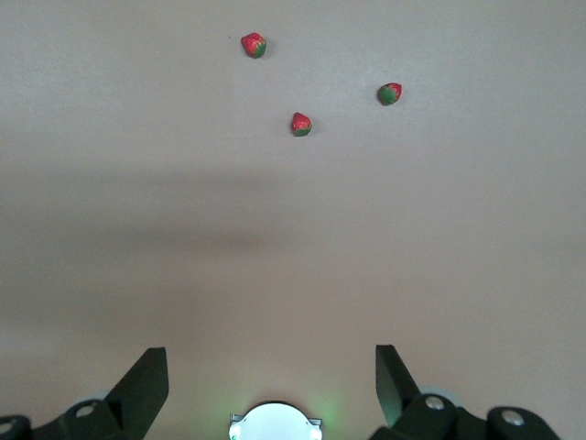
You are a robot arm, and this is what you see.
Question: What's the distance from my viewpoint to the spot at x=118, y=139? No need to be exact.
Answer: That's 0.58 m.

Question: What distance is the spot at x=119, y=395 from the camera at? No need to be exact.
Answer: That's 0.11 m.

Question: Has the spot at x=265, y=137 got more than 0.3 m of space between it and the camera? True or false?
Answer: true

